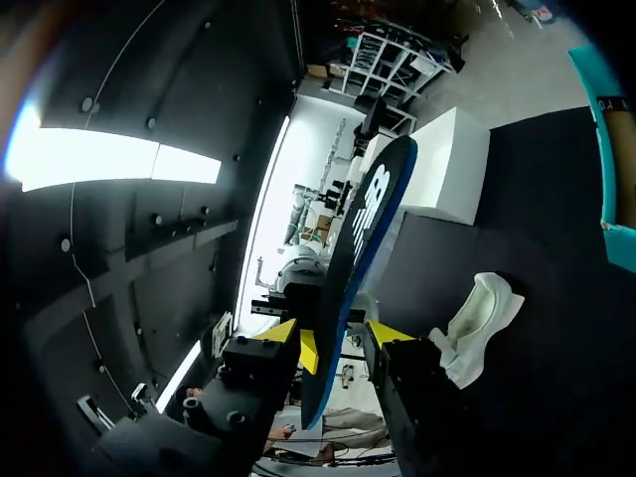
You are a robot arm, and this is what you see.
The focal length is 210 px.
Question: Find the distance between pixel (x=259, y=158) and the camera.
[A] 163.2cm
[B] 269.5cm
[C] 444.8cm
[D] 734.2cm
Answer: C

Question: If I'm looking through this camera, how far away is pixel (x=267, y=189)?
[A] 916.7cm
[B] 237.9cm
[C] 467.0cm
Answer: C

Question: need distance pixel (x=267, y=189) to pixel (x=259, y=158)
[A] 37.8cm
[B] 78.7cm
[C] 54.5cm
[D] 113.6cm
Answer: B

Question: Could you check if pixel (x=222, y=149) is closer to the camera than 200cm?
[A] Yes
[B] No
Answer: B

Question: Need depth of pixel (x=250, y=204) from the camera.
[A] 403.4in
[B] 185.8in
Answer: B

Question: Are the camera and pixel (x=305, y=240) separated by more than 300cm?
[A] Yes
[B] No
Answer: A

